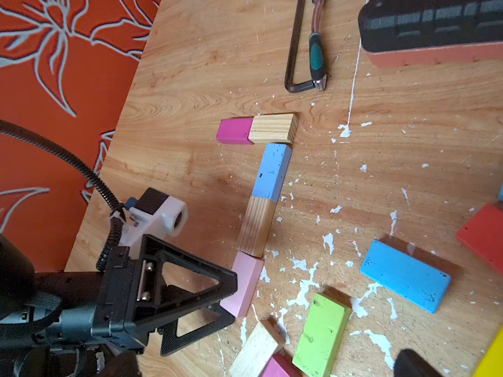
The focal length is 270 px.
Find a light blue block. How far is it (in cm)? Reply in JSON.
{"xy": [274, 163], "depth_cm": 30.6}
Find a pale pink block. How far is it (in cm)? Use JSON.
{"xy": [247, 266], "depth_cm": 29.4}
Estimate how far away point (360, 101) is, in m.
0.281
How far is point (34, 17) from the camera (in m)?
0.527
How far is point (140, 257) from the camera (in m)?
0.204
